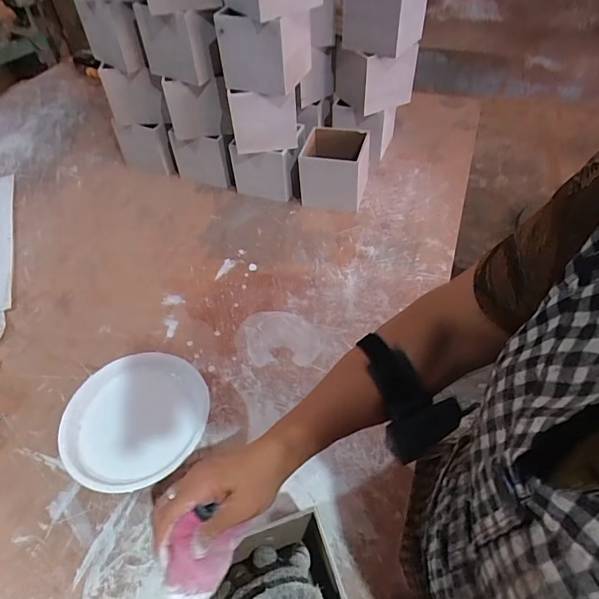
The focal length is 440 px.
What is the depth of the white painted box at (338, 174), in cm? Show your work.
Endpoints: (333, 127), (333, 210)
Actual size ≈ 15.5 cm
Size in pixels = 210 − 127 = 83 px
Distance = focal length × actual size ÷ size in pixels = 440 × 15.5 ÷ 83 = 82.2 cm
